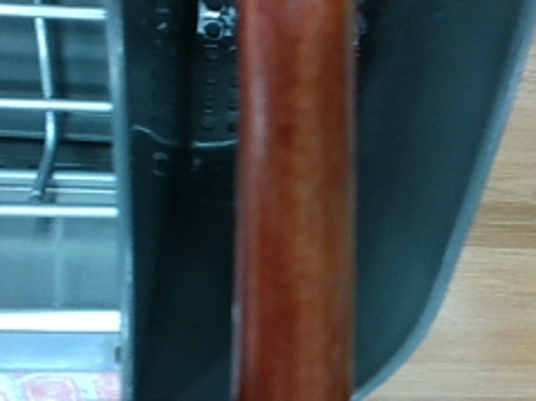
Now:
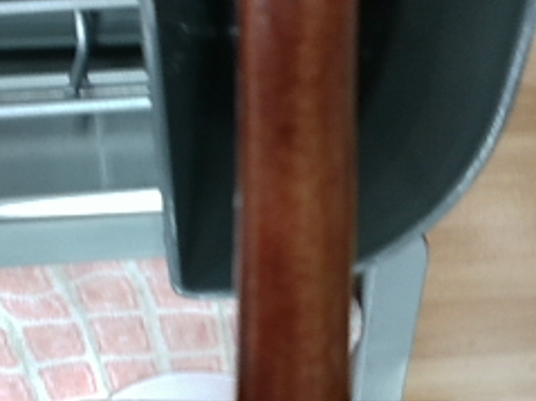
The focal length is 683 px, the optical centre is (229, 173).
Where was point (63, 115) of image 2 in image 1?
[24, 217]
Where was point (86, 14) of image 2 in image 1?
[57, 114]
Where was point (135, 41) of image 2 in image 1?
[105, 140]
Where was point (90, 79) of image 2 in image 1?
[56, 178]
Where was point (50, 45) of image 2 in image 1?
[18, 135]
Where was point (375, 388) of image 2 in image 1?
out of view
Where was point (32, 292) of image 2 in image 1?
out of view
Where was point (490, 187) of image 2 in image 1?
hidden
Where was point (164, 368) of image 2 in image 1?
out of view
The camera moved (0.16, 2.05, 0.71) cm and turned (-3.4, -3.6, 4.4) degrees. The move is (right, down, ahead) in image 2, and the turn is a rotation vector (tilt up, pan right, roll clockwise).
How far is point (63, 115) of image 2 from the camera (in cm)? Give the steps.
Match in image 1: (24, 217)
Lens distortion: small
Corrected for the turn = (24, 217) rotated by (3.4, 3.6, -4.4) degrees = (73, 190)
Disparity in y = 190 - 115 = 75 px
Pixels from centre = 190 - 173 = 17 px
Depth = (focal length × move down - pixels from centre × move ahead) / disparity = (683 × 2.05 - 17 × 0.71) / 75 = (1400.15 - 12.07) / 75 = 1388.08 / 75 = 18.5 cm
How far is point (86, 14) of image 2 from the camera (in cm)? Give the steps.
Match in image 1: (57, 114)
Lens distortion: small
Corrected for the turn = (57, 114) rotated by (3.4, 3.6, -4.4) degrees = (96, 86)
Disparity in y = 86 - 14 = 72 px
Pixels from centre = 86 - 173 = -87 px
Depth = (focal length × move down - pixels from centre × move ahead) / disparity = (683 × 2.05 - (-87) × 0.71) / 72 = (1400.15 - (-61.77)) / 72 = 1461.92 / 72 = 20.3 cm
